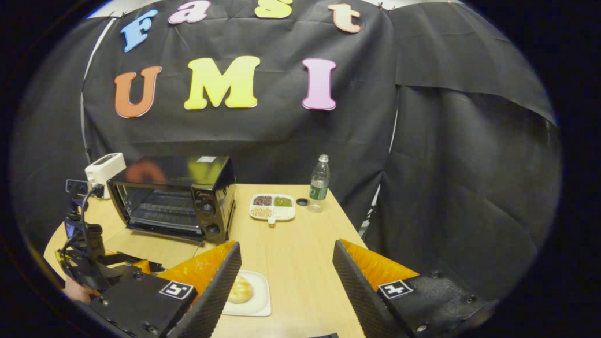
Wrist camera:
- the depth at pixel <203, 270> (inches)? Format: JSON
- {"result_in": 3.4}
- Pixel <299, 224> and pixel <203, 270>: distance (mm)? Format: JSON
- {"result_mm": 485}
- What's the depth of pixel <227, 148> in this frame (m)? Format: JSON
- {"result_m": 0.793}
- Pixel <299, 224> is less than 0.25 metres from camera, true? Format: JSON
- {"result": false}
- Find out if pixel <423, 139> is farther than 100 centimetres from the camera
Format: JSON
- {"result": false}
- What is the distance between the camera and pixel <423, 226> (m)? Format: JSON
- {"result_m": 0.704}
